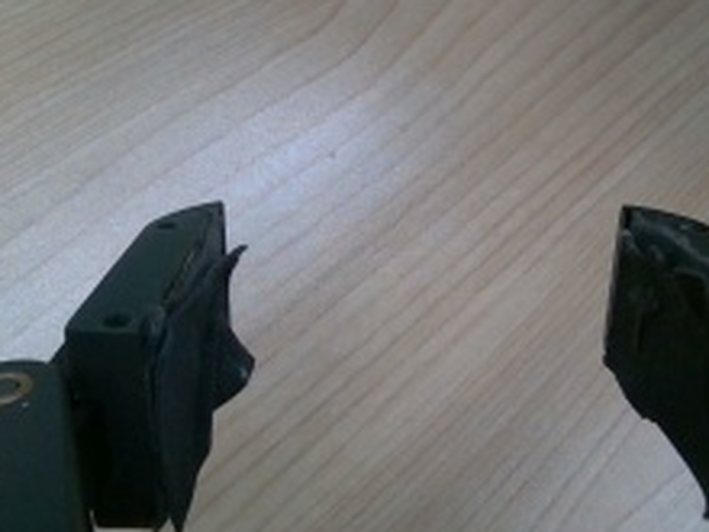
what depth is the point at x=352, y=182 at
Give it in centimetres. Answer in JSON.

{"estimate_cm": 16.1}

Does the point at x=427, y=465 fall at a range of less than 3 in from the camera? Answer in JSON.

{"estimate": false}

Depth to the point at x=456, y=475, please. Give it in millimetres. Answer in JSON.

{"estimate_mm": 151}

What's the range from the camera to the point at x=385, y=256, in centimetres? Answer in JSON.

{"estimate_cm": 15.8}

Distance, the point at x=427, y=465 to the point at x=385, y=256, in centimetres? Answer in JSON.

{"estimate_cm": 4.6}

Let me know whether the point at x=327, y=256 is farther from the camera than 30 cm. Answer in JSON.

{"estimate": false}

